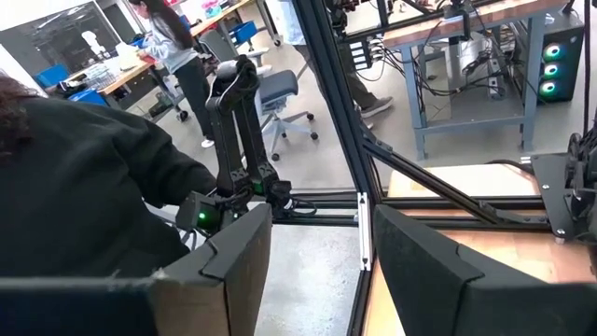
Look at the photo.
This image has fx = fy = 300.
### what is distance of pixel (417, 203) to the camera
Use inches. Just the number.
25.8

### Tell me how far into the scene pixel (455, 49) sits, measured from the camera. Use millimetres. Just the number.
2589

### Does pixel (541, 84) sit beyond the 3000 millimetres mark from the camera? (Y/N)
N

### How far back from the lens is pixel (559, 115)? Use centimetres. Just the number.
185.9

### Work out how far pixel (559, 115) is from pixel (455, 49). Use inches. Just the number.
40.9

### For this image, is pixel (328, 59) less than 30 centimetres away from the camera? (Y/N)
N

